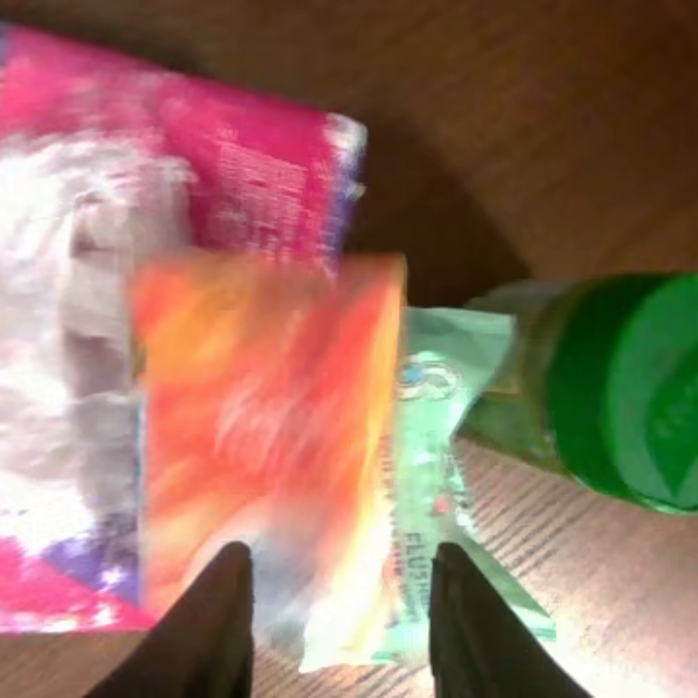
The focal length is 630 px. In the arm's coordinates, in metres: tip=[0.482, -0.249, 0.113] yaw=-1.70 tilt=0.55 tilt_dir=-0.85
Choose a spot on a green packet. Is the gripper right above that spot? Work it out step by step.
Green packet: at (458, 338)
Going straight down, the gripper lands at: (200, 444)
Error right in the image ≈ 0.065 m
Error up in the image ≈ 0.036 m
Image right, in the arm's axes = (cos(yaw), sin(yaw)) = (cos(-1.70), sin(-1.70)) = (-0.129, -0.992)
Image up, in the arm's axes = (-sin(yaw), cos(yaw)) = (0.992, -0.129)
Move = error right × image right + error up × image up = 0.065 × (-0.129, -0.992) + 0.036 × (0.992, -0.129) = (0.027, -0.069) m
Target = tip + move = (0.482, -0.249) + (0.027, -0.069) = (0.509, -0.318) m
Distance to move = √(0.027² + (-0.069)²) = 0.074 m
Lined up (within 0.02 m)? 0.074 ≥ 0.02, so no
